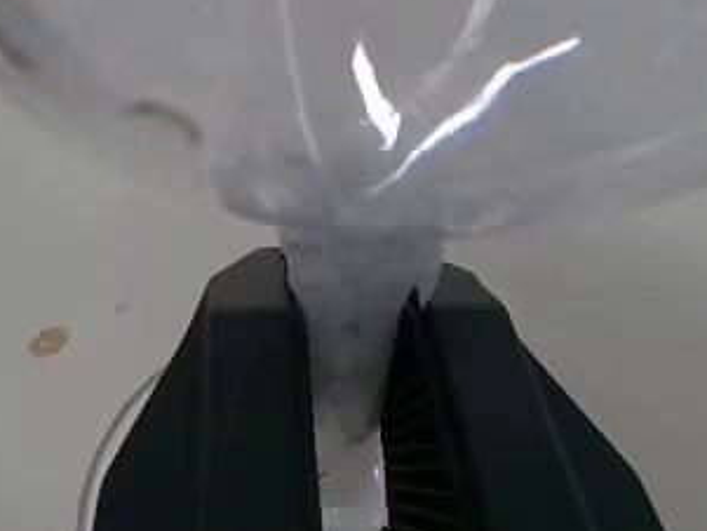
In camera coordinates, the spot at (196, 355) has a depth of 74 millimeters.
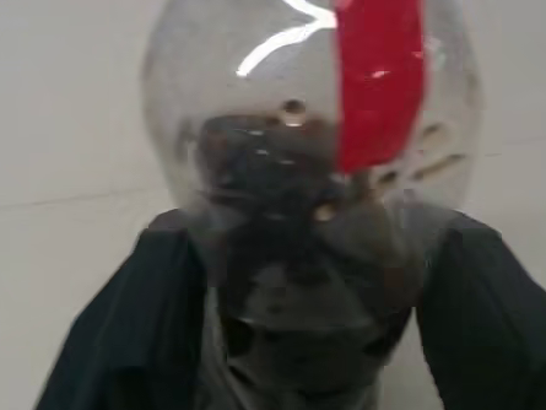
In camera coordinates, the spot at (387, 318) has a depth of 75 millimeters.
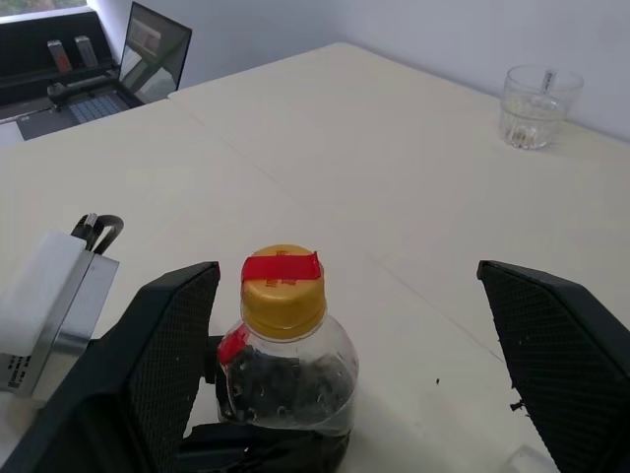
In camera coordinates, the spot at (441, 354) has a depth of 286 millimeters.
